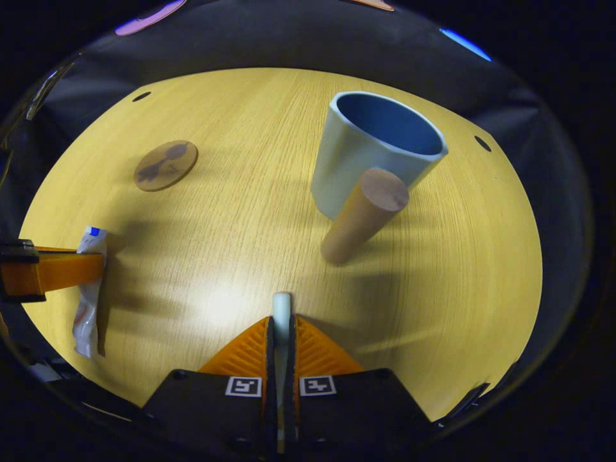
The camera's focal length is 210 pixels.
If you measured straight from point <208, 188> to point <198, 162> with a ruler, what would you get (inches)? 1.9 in.
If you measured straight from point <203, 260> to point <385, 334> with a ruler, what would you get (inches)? 6.4 in.
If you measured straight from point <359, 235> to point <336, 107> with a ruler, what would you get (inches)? 3.1 in.
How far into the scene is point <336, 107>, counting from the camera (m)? 0.093 m.
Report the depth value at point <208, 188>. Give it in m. 0.175 m.
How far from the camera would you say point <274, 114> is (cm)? 23.9 cm.
